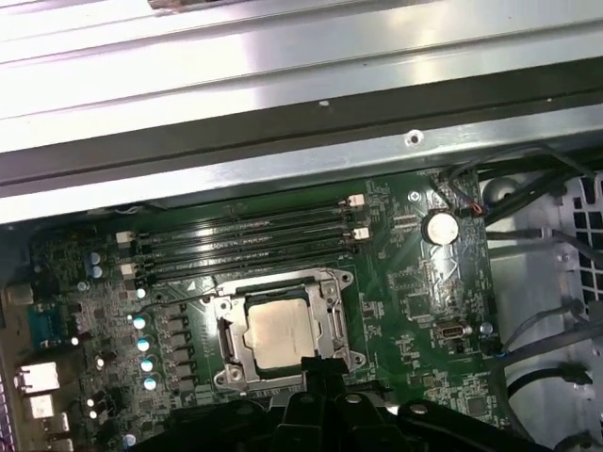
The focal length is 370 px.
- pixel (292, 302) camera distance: 0.243 m
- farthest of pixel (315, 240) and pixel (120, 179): Pixel (315, 240)
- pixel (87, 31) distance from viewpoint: 0.269 m
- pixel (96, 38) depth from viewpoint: 0.269 m
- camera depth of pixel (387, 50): 0.269 m
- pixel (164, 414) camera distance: 0.256 m
